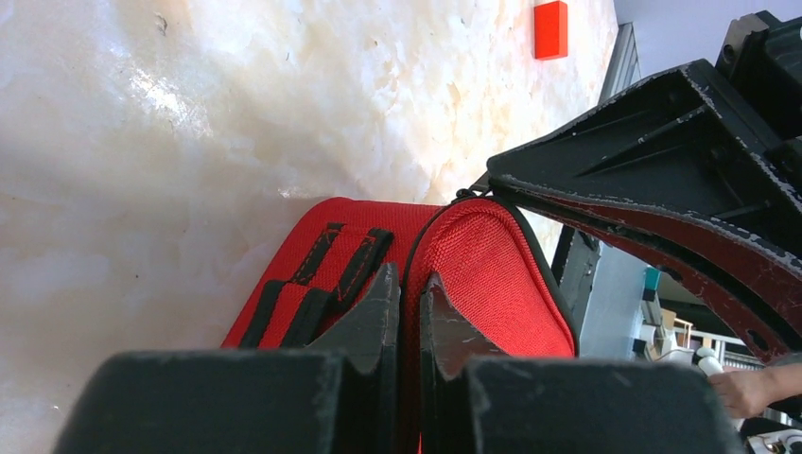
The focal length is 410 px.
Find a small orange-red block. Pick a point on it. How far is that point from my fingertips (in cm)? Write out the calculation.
Where the fingertips would meet: pixel (407, 280), depth ≈ 14.9 cm
Small orange-red block: pixel (544, 44), depth ≈ 41.1 cm
Forward = object depth − fingertip depth = 41.1 − 14.9 = 26.2 cm
Right of the fingertips ≈ 13.8 cm
Down from the fingertips ≈ -20.3 cm
Straight-line distance = √(forward² + right² + down²) = √(26.2² + 13.8² + (-20.3)²) = 35.9 cm
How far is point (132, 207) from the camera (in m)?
0.15
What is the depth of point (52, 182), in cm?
13.3
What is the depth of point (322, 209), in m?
0.20
